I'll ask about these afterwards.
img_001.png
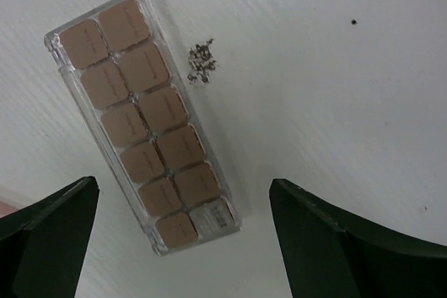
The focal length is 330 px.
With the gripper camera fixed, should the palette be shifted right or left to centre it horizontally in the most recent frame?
Right

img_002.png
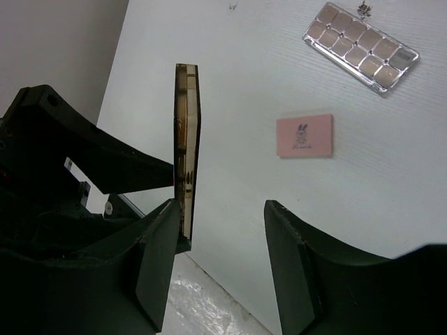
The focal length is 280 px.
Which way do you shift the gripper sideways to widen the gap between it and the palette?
Left

